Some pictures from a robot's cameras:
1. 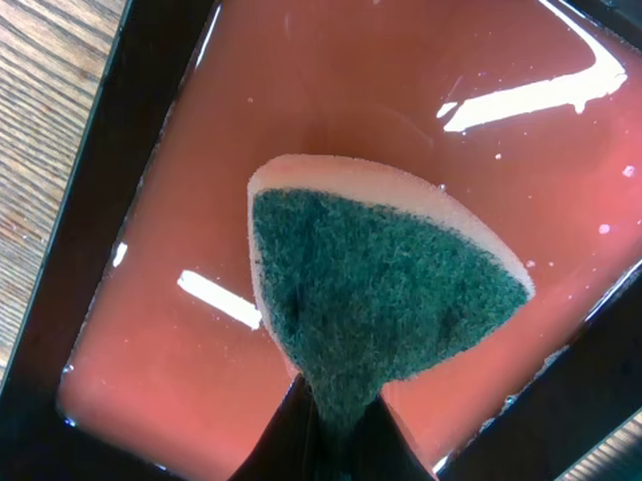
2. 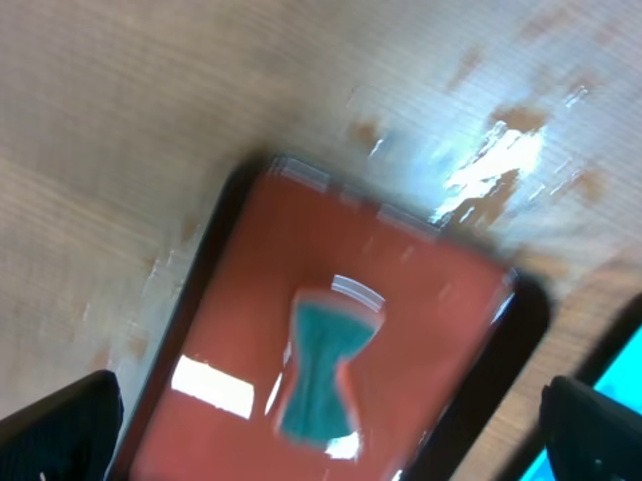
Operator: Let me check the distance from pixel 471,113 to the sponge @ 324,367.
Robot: about 17.0 cm
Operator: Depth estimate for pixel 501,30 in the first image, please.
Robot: about 13.3 cm
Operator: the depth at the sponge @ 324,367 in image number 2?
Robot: about 25.5 cm
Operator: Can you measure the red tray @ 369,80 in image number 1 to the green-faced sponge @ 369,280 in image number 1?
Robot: about 8.8 cm
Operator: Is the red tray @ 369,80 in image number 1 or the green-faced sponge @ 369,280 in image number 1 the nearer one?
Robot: the green-faced sponge
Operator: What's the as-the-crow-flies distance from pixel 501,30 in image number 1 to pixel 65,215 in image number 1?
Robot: about 14.6 cm
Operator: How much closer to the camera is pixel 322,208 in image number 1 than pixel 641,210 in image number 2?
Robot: 17.4 cm
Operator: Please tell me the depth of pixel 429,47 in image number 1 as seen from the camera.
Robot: about 13.7 cm
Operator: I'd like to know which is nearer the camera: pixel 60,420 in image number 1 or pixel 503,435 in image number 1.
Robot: pixel 503,435 in image number 1
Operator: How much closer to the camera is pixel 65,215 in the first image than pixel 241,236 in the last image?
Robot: 12.8 cm
